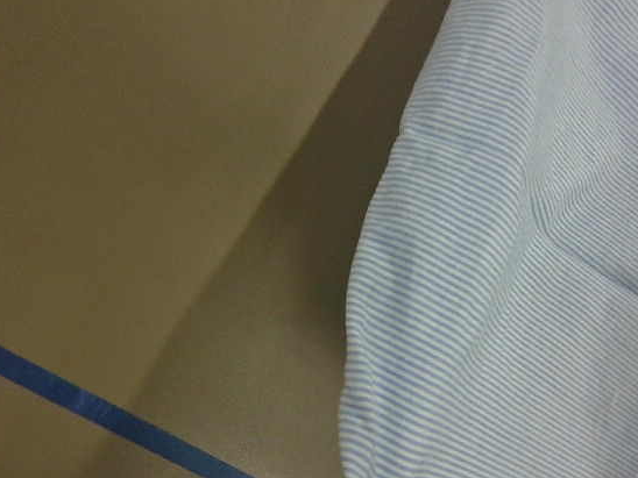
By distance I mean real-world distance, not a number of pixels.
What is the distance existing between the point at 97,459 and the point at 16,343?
0.06 metres

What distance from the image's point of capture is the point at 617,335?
26.6cm

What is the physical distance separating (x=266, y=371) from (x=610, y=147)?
7.58 inches

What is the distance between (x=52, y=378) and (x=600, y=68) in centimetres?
27.6

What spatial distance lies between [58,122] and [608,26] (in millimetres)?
246

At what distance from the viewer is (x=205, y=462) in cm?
23.2

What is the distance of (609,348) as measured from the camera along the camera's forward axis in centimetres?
26.5

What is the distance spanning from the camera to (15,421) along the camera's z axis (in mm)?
213

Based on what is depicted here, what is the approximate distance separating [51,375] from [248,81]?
5.55 inches

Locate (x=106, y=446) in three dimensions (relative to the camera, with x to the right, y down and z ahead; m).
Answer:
(-0.087, 0.085, 0.223)

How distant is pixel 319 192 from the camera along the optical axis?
23.3 centimetres

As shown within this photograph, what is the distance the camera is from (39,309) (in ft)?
0.69

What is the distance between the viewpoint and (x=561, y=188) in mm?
247

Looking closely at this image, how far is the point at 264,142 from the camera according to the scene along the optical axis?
0.740 ft

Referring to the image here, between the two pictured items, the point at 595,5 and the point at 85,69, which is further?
the point at 595,5

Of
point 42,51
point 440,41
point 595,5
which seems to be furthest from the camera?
point 595,5

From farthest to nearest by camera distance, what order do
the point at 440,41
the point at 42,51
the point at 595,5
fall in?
the point at 595,5 > the point at 440,41 > the point at 42,51

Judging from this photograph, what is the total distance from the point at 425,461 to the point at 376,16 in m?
0.18

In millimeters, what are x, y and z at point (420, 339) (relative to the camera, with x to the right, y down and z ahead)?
(36, 36, 193)

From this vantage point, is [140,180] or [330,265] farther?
[330,265]

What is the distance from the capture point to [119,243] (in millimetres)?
216

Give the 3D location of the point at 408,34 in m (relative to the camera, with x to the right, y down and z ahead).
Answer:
(0.039, -0.090, 0.235)

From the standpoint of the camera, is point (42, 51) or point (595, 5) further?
point (595, 5)
